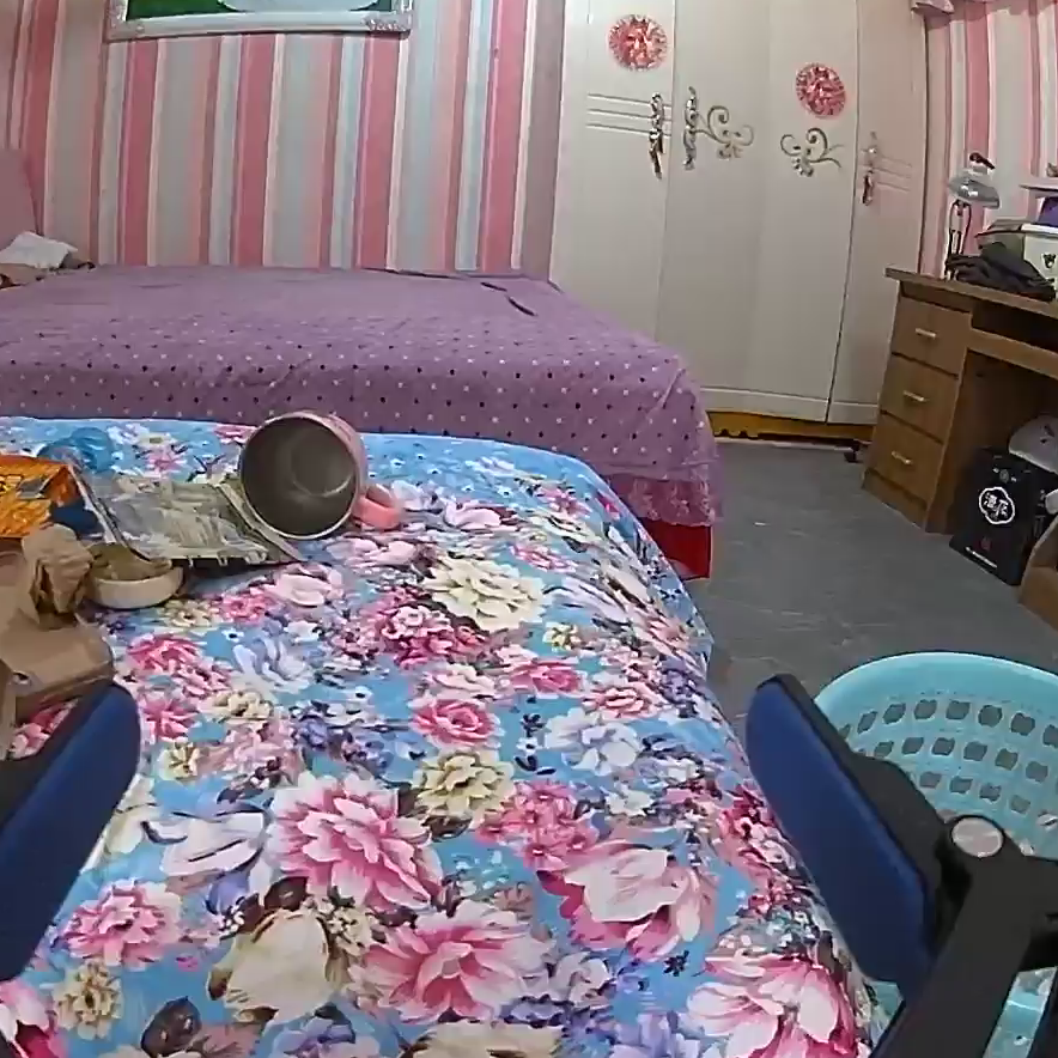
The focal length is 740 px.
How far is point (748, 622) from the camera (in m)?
1.354
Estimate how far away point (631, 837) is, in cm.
22.9
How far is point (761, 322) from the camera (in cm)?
254.2
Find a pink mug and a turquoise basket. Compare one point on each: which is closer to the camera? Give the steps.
Pink mug: at (301, 470), depth ~ 47.7 cm
Turquoise basket: at (1019, 746), depth ~ 30.2 cm
Comparison: 30.2 < 47.7
Closer: turquoise basket
